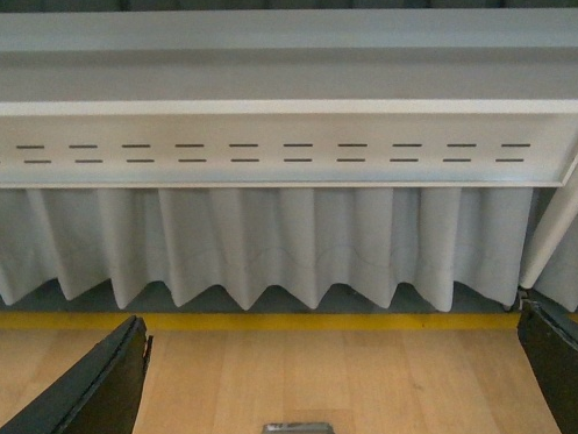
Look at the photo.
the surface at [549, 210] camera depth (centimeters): 88
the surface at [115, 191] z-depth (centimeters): 86
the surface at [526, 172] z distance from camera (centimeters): 81
